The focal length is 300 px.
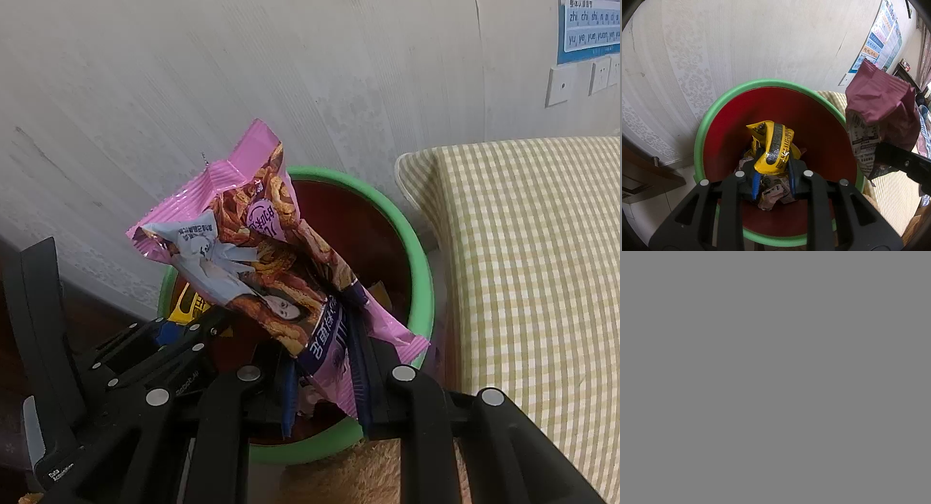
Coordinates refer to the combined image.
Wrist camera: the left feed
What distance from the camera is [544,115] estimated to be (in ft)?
1.302

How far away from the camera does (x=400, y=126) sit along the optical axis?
381mm

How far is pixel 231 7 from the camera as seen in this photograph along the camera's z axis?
209 millimetres

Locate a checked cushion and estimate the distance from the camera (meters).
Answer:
[561, 268], 0.156 meters

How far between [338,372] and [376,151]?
14.73 inches

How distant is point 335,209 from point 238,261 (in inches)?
7.40

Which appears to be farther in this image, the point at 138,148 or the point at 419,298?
the point at 138,148

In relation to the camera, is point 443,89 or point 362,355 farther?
point 443,89

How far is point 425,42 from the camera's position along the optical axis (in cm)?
27.7

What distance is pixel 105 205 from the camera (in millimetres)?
358

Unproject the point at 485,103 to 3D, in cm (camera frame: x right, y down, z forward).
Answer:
(27.7, -23.6, 36.6)

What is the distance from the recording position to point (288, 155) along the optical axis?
383 millimetres

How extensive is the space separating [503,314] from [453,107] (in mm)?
341

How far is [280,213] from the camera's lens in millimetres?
98

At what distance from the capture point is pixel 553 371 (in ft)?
0.425

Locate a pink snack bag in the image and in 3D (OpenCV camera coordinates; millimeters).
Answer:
[268, 277], at (-13, 8, 94)

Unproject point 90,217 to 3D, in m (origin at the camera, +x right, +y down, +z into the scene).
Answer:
(-0.342, -0.051, 0.365)

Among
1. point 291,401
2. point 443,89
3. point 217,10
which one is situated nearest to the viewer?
point 291,401

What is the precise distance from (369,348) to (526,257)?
0.162 metres
